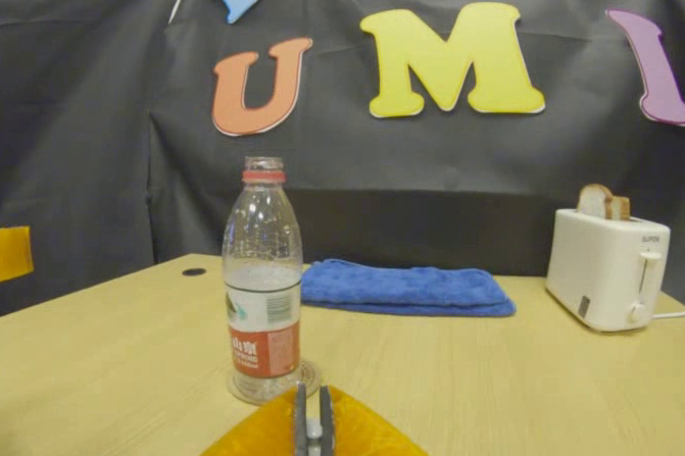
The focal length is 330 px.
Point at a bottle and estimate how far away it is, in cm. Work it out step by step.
Position in the image: (263, 280)
Endpoints: (225, 284), (301, 277)
Apparent span = sqrt((301 - 225)**2 + (284 - 277)**2) = 76 px
True span ~ 5.9 cm
Distance = focal length * true span / apparent span = 330 * 5.9 / 76 = 25.6 cm
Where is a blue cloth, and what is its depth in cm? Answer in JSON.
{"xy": [408, 288], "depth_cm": 50.9}
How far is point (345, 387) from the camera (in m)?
0.291
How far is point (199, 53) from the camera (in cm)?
87.0
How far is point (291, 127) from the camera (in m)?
0.734
